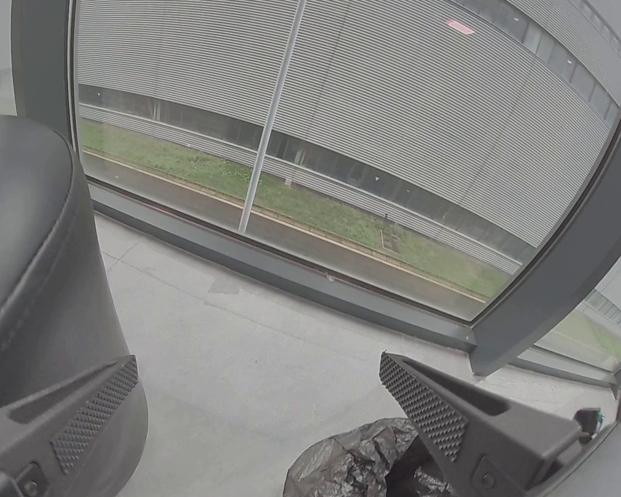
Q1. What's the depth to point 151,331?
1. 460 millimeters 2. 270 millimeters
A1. 1

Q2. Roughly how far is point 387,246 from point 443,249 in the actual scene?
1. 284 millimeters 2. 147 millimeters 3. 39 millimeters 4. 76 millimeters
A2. 2

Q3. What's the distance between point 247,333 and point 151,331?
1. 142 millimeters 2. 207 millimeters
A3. 2

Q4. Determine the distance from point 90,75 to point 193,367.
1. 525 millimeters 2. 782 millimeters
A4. 2

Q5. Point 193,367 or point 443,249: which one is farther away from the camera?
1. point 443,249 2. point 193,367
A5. 1

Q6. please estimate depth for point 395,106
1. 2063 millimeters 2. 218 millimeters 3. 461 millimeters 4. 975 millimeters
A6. 3

